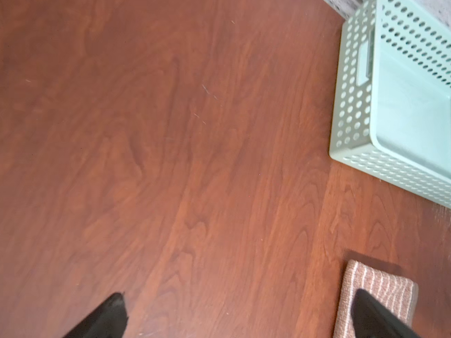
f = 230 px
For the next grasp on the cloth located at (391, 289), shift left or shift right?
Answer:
Right
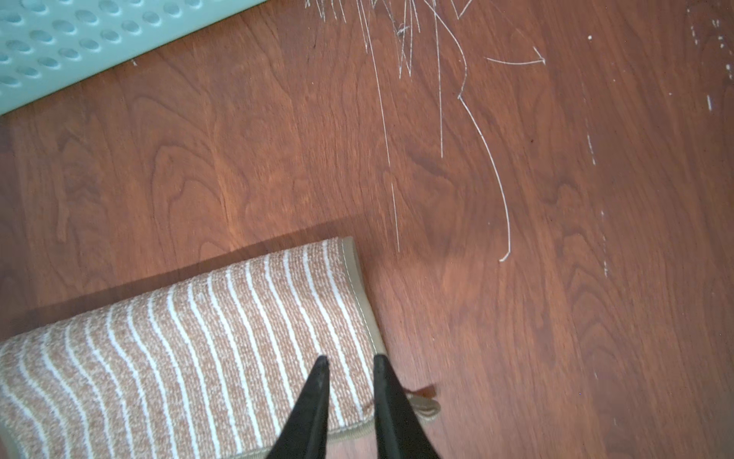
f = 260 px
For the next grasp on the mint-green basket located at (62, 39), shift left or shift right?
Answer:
Left
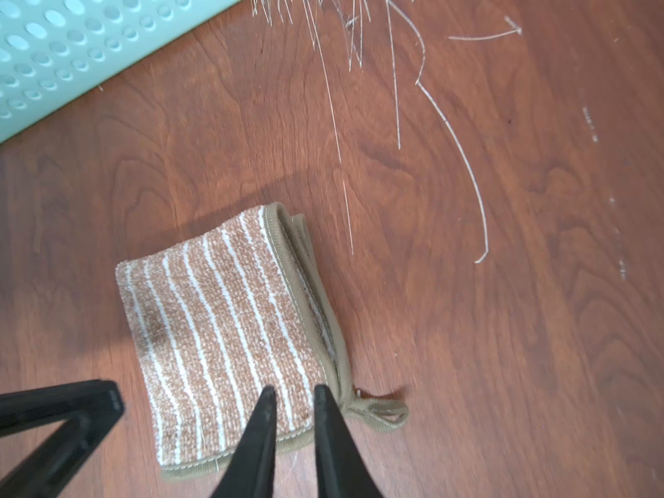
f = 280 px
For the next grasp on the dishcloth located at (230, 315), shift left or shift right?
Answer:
Left
